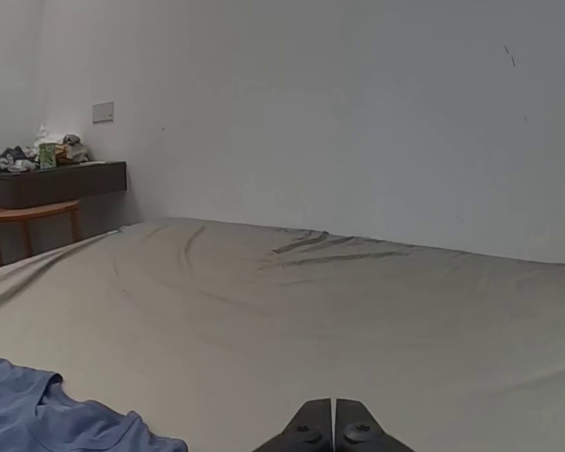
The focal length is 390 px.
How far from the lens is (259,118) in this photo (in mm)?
1414

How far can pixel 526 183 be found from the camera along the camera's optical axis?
1.035 meters

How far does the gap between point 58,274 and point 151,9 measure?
4.199 feet

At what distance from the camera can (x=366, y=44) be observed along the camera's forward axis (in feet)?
3.891

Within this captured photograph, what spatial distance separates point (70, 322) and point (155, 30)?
1393 millimetres

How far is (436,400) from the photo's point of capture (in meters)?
0.458

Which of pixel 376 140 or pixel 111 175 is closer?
pixel 376 140

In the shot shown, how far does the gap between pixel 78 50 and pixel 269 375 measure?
2106mm

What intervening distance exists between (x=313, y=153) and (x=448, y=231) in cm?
53.8

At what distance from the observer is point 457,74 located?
1.073 m

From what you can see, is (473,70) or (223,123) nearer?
(473,70)

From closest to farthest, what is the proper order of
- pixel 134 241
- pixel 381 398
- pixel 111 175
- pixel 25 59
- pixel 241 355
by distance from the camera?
pixel 381 398 < pixel 241 355 < pixel 134 241 < pixel 111 175 < pixel 25 59

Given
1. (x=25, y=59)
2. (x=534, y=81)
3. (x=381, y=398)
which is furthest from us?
(x=25, y=59)

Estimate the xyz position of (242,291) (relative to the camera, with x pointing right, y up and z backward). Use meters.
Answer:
(-0.091, -0.146, -0.859)

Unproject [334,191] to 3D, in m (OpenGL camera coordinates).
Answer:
(0.180, 0.123, -1.334)

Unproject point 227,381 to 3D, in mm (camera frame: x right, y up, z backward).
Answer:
(-83, -222, -527)

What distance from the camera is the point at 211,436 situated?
1.359 feet

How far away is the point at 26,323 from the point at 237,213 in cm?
96.5

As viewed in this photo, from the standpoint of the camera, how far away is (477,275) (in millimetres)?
933

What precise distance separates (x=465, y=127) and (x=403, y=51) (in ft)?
1.064

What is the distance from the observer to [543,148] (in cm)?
99.1

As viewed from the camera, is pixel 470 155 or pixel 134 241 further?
pixel 134 241

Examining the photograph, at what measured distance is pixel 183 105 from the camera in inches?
61.59
